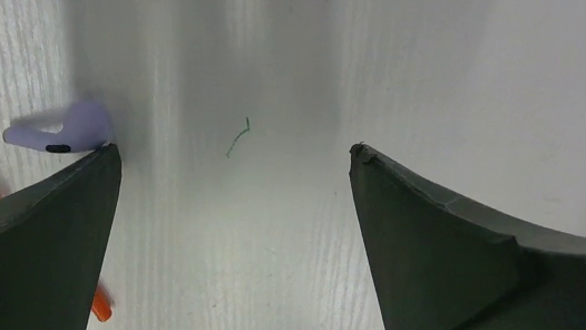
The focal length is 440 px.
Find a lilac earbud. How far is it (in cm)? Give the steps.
Location: (87, 129)
Edges: (26, 147), (109, 117)
Size in the image = sqrt((109 - 26)^2 + (147 - 117)^2) = 88 px
True size ≈ 2.9 cm
Distance from the camera = focal length * true size / size in the image = 440 * 2.9 / 88 = 14.5 cm
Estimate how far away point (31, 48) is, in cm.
13.3
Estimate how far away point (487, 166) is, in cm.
19.0
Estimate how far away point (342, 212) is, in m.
0.185
